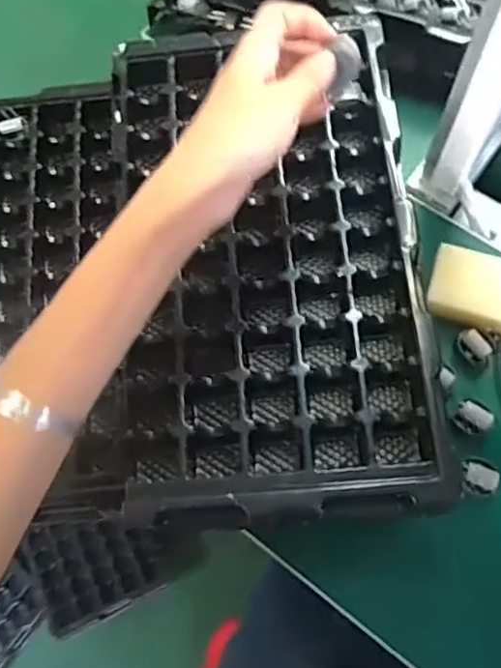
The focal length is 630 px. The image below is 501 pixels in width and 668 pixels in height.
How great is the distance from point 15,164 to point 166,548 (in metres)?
0.801

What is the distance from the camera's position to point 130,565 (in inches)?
43.01

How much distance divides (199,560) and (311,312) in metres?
0.863

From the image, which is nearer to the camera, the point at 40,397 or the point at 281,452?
the point at 40,397

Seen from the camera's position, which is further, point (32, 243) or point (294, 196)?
point (32, 243)

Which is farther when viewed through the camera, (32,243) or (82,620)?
(82,620)

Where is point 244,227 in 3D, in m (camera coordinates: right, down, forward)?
(-0.004, -0.074, 0.436)

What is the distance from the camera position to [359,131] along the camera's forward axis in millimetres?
453

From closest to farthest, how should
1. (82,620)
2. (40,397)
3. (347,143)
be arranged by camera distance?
(40,397)
(347,143)
(82,620)

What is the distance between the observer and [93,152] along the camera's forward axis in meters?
0.533

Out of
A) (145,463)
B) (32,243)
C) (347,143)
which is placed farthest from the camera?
(32,243)

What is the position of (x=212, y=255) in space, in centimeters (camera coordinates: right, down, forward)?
(-2.6, -5.4, 43.0)

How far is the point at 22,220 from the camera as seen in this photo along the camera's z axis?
0.512m

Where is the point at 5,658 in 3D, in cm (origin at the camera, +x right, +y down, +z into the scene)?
(-44.0, 58.3, 113.3)

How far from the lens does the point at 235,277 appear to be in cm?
42.1

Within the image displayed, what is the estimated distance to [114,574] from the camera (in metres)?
1.077

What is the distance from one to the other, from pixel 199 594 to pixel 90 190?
84.6 cm

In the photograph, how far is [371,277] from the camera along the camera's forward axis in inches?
16.37

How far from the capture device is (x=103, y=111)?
54.2 cm

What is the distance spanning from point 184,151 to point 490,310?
27.3cm

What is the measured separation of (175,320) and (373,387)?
0.445 ft

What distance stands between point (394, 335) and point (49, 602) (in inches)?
36.67

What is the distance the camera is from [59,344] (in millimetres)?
294
